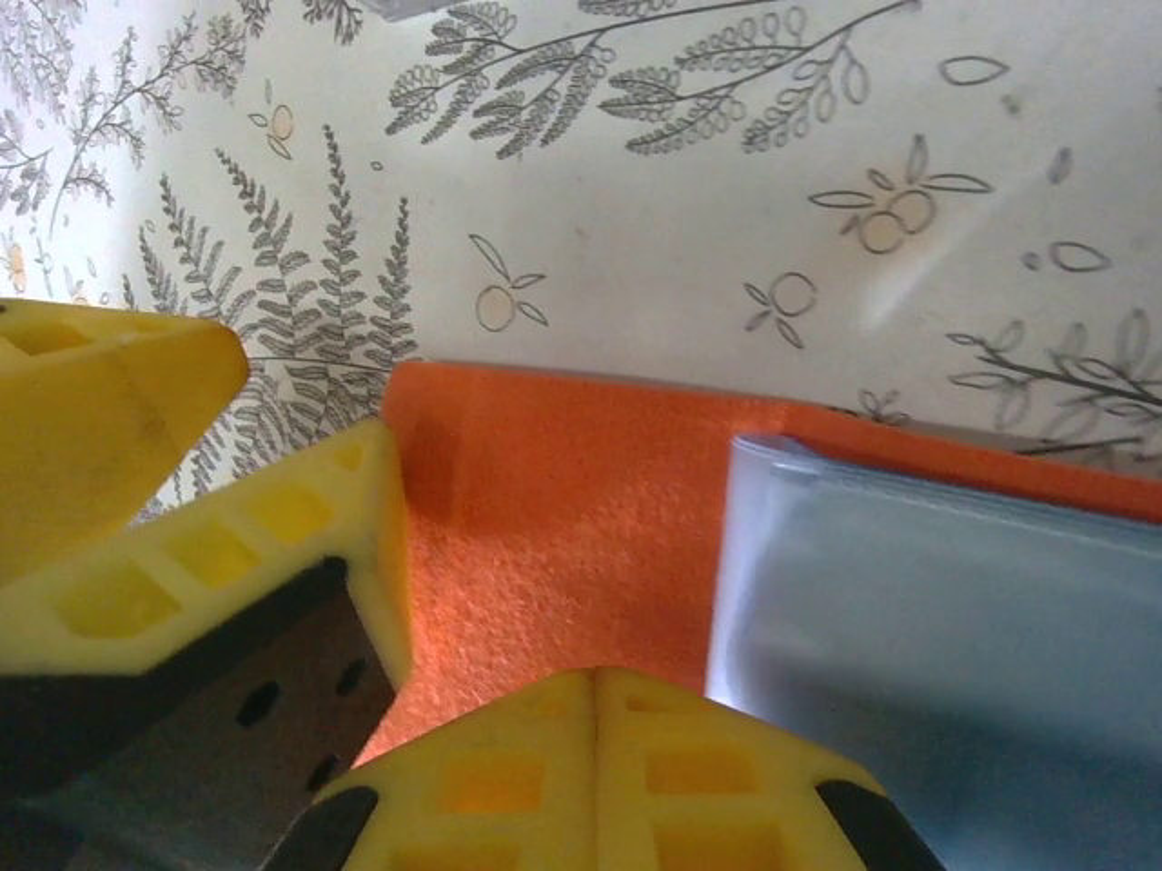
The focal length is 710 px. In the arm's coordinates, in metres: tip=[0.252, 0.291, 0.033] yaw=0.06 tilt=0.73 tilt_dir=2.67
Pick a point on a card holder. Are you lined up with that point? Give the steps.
Card holder: at (545, 527)
Going straight down, the gripper lands at: (653, 667)
Gap right in the picture ≈ -0.021 m
Gap up in the picture ≈ 0.019 m
Picture right, in the arm's axes = (cos(yaw), sin(yaw)) = (cos(0.06), sin(0.06)) = (0.998, 0.060)
Picture up, in the arm's axes = (-sin(yaw), cos(yaw)) = (-0.060, 0.998)
Move = gap right × picture right + gap up × picture up = -0.021 × (0.998, 0.060) + 0.019 × (-0.060, 0.998) = (-0.022, 0.018) m
Target = tip + move = (0.252, 0.291) + (-0.022, 0.018) = (0.230, 0.309) m
Distance to move = √((-0.022)² + 0.018²) = 0.028 m
Lined up (within 0.02 m)? 0.028 ≥ 0.02, so no
